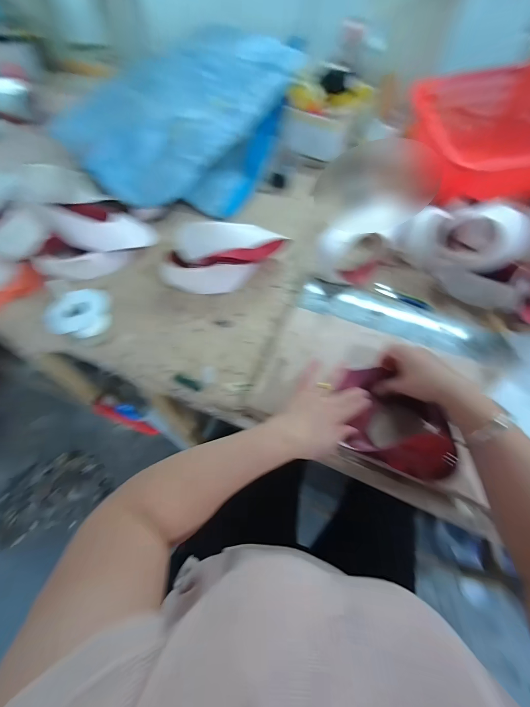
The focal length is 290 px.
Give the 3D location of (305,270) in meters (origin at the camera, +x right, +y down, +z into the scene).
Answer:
(0.085, -0.175, 0.615)

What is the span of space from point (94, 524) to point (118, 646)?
10.5 cm

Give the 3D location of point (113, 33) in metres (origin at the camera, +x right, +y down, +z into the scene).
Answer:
(-0.575, -1.215, 1.114)

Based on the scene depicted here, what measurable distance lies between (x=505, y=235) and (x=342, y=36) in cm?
74.0

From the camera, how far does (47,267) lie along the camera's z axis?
56.3 centimetres

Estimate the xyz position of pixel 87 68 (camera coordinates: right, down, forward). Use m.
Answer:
(-0.666, -1.070, 1.100)

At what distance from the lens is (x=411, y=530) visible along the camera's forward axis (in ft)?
1.700

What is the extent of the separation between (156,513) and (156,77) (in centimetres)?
85.8

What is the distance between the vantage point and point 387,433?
0.424 meters

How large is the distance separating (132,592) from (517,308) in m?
0.642

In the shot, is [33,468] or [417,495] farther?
[33,468]

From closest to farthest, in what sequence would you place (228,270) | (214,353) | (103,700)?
1. (103,700)
2. (214,353)
3. (228,270)

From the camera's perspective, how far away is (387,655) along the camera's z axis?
20.1 centimetres

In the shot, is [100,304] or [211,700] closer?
[211,700]

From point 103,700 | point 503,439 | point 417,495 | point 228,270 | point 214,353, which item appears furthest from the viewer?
point 228,270

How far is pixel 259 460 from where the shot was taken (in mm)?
336

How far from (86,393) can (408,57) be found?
4.444 feet

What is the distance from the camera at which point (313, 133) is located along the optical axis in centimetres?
73.4

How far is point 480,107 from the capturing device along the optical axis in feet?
2.681

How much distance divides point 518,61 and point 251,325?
37.58 inches

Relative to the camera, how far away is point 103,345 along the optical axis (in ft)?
1.699

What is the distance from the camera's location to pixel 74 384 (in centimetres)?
92.0
